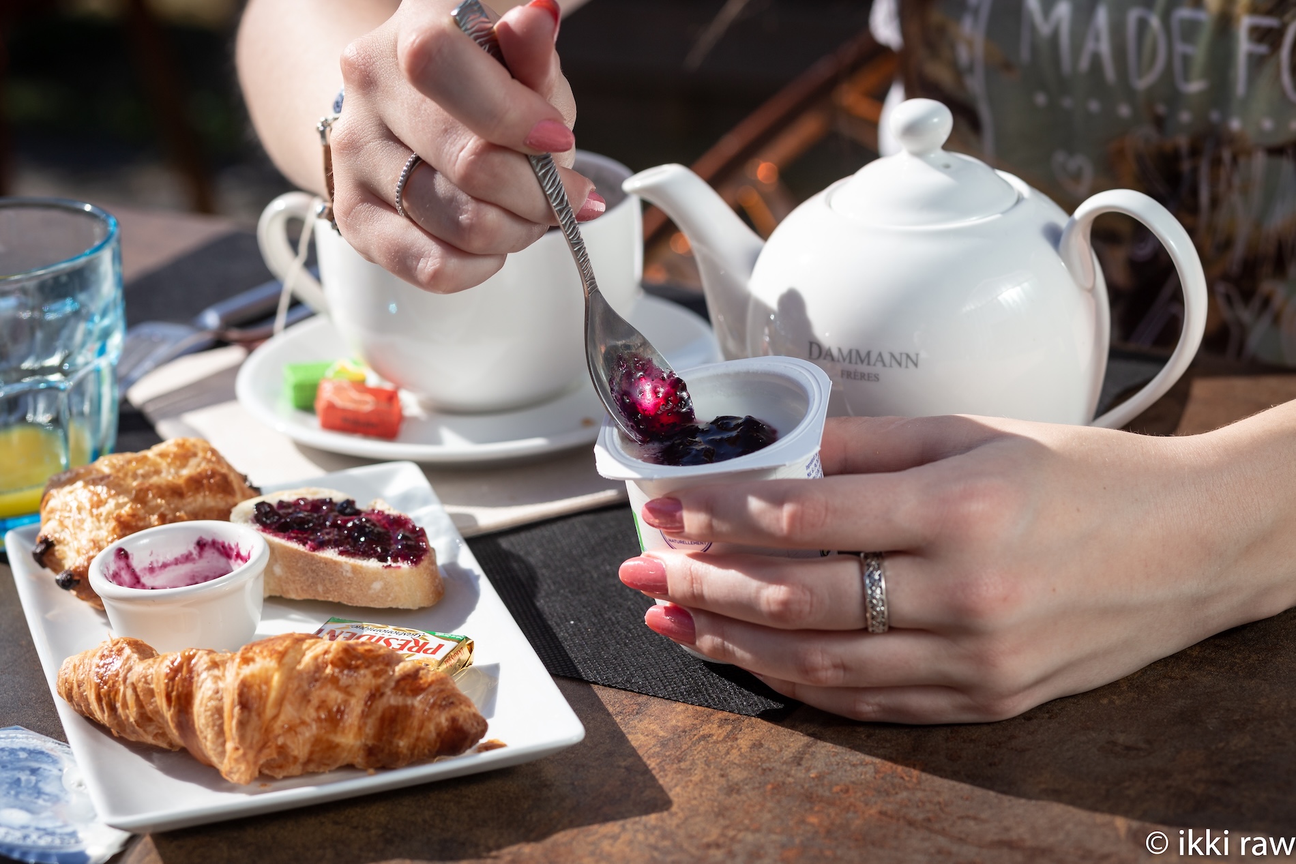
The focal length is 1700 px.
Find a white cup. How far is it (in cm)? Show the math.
Pixel: (475, 322)
Endpoints: (275, 275), (638, 296)
Size in the image = sqrt((638 - 275)^2 + (296 - 275)^2) = 364 px
True size: about 14.4 cm
Depth = focal length * true size / size in the image = 1700 * 14.4 / 364 = 67.3 cm
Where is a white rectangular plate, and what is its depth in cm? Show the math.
Pixel: (200, 785)
Endpoints: (60, 715), (531, 645)
Size in the image = sqrt((531 - 60)^2 + (715 - 645)^2) = 476 px
True size: about 14.0 cm
Depth = focal length * true size / size in the image = 1700 * 14.0 / 476 = 50.0 cm
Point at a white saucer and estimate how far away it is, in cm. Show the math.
Pixel: (449, 426)
Endpoints: (250, 411), (717, 361)
Size in the image = sqrt((717 - 250)^2 + (411 - 361)^2) = 470 px
True size: about 19.2 cm
Depth = focal length * true size / size in the image = 1700 * 19.2 / 470 = 69.4 cm
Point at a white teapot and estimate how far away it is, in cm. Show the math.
Pixel: (930, 285)
Endpoints: (623, 187), (1204, 326)
Size in the image = sqrt((1204 - 623)^2 + (326 - 187)^2) = 597 px
True size: about 19.3 cm
Depth = focal length * true size / size in the image = 1700 * 19.3 / 597 = 55.0 cm
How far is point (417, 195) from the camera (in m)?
0.56
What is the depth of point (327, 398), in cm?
68.1
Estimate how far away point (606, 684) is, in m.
0.53
